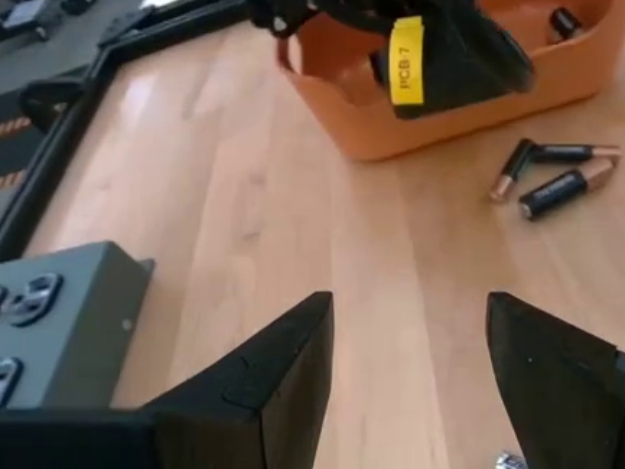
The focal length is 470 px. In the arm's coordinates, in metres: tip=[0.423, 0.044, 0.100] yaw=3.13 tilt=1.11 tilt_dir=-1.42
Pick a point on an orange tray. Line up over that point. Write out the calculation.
Orange tray: pixel (344, 101)
Spot straight below the gripper: (486, 445)
Gap right in the picture ≈ -0.040 m
Gap up in the picture ≈ 0.157 m
Picture right, in the arm's axes = (cos(yaw), sin(yaw)) = (cos(3.13), sin(3.13)) = (-1.000, 0.012)
Picture up, in the arm's axes = (-sin(yaw), cos(yaw)) = (-0.012, -1.000)
Move = gap right * picture right + gap up * picture up = -0.040 * (-1.000, 0.012) + 0.157 * (-0.012, -1.000) = (0.038, -0.157) m
Goal = tip + move = (0.423, 0.044) + (0.038, -0.157) = (0.461, -0.113) m
Length of the move = sqrt(0.038^2 + (-0.157)^2) = 0.162 m
Lined up before moving (within 0.02 m)? 0.162 >= 0.02, so no
